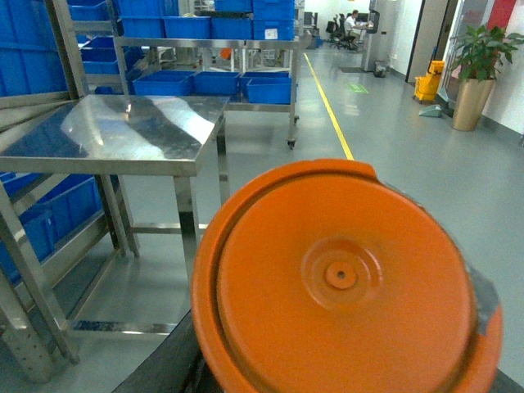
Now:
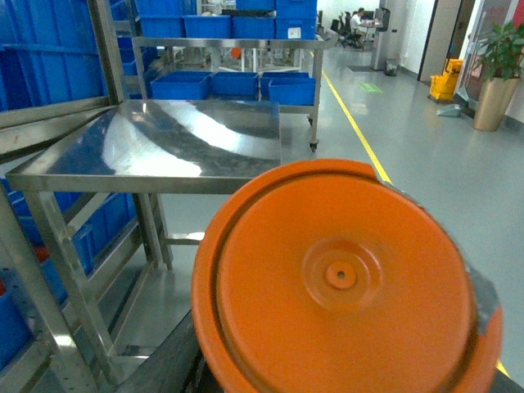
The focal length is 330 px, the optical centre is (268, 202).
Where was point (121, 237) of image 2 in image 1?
[85, 225]
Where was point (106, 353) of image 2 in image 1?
[59, 327]
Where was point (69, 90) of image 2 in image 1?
[27, 84]
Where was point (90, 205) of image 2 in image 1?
[40, 188]
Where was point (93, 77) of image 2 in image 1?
[54, 73]
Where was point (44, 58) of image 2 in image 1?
[2, 54]
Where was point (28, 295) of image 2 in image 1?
out of view
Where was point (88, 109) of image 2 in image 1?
[48, 102]
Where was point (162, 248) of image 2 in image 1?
[128, 237]
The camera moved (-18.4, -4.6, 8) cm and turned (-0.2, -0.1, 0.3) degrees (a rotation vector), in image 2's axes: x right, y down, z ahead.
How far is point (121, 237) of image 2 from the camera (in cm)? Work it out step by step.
Same point in image 1: (85, 225)
Lens distortion: small
Corrected for the turn = (85, 225) rotated by (0.2, 0.1, -0.3) degrees = (86, 225)
Disparity in x = 86 - 121 = -35 px
Pixels from centre = 86 - 268 = -182 px
Depth = (focal length * move right - pixels from centre * move ahead) / disparity = (330 * (-18.4) - (-182) * 8) / (-35) = (-6072 - (-1456)) / (-35) = -4616 / (-35) = 131.9 cm
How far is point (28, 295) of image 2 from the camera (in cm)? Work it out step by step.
Same point in image 1: out of view, so can't triangulate
Estimated depth ≈ 71.8 cm
